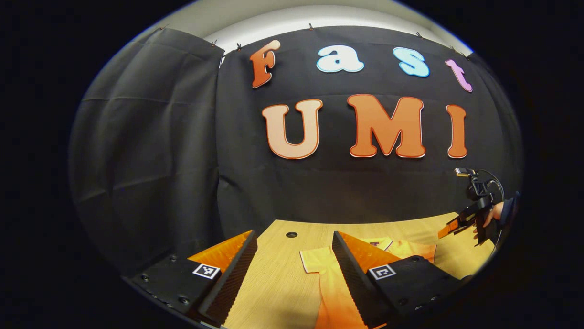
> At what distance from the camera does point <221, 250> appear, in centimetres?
9.8 cm
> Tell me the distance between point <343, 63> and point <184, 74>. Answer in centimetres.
90.6 cm
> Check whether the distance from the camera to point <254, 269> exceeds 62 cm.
Nope
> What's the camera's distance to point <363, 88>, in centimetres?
59.2 cm
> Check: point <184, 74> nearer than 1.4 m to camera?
Yep
